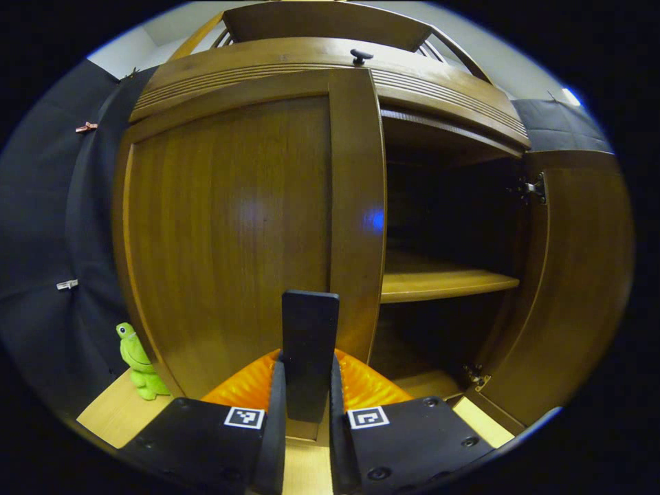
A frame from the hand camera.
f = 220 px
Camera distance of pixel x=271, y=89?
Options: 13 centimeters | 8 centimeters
13 centimeters
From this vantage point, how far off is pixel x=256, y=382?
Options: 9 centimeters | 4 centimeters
9 centimeters
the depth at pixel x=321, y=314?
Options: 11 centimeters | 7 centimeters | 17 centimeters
11 centimeters
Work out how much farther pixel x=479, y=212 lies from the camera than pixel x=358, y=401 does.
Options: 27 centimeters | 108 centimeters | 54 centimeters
27 centimeters
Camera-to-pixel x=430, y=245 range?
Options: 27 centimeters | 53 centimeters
53 centimeters
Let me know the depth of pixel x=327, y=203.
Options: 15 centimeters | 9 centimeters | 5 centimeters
15 centimeters
